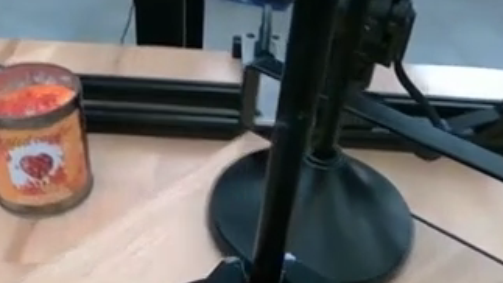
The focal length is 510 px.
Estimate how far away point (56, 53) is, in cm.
56.9
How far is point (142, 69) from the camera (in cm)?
54.7
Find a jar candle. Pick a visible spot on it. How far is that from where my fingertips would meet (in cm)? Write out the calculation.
Where the fingertips would meet: pixel (253, 276), depth ≈ 11.0 cm
Jar candle: pixel (30, 137), depth ≈ 33.3 cm
Forward = object depth - fingertip depth = 33.3 - 11.0 = 22.3 cm
Right of the fingertips ≈ -12.6 cm
Down from the fingertips ≈ -5.3 cm
Total distance = √(forward² + right² + down²) = √(22.3² + (-12.6)² + (-5.3)²) = 26.2 cm
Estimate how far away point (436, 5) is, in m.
3.015
